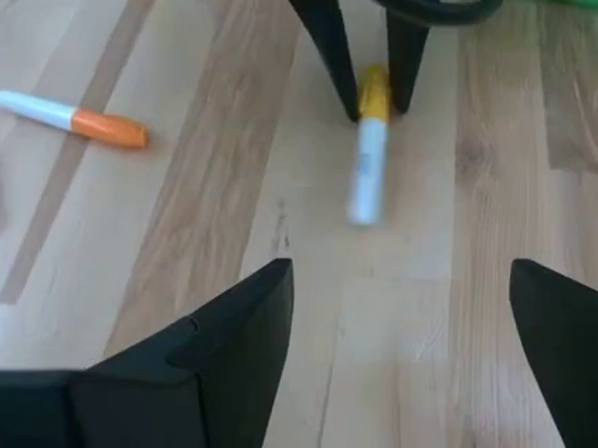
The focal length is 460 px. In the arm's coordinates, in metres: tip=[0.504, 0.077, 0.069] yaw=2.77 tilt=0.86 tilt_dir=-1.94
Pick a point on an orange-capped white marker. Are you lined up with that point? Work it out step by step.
Orange-capped white marker: at (112, 129)
Going straight down, the gripper lands at: (386, 339)
Offset right in the image ≈ -0.126 m
Offset up in the image ≈ 0.092 m
Image right, in the arm's axes = (cos(yaw), sin(yaw)) = (cos(2.77), sin(2.77)) = (-0.932, 0.363)
Image up, in the arm's axes = (-sin(yaw), cos(yaw)) = (-0.363, -0.932)
Move = offset right · image right + offset up · image up = -0.126 · (-0.932, 0.363) + 0.092 · (-0.363, -0.932) = (0.084, -0.131) m
Target = tip + move = (0.504, 0.077) + (0.084, -0.131) = (0.588, -0.054) m
Length of the move = √(0.084² + (-0.131)²) = 0.156 m
Lined up (within 0.02 m)? 0.156 ≥ 0.02, so no
